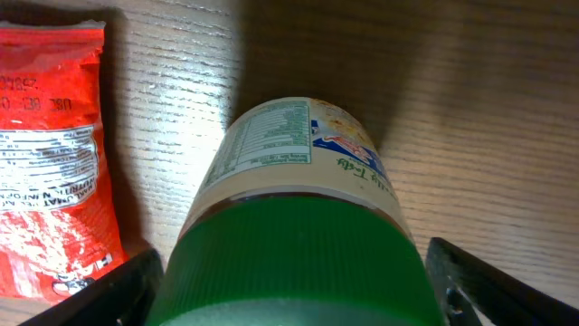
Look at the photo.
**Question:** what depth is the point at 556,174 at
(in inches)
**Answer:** 5.1 in

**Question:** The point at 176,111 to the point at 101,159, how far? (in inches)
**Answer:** 1.4 in

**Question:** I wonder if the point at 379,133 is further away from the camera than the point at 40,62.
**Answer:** Yes

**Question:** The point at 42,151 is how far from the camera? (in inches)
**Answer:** 3.8 in

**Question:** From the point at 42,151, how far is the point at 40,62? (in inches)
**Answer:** 1.1 in

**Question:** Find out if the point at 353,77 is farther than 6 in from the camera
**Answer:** No

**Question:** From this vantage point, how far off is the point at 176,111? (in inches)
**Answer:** 4.7 in

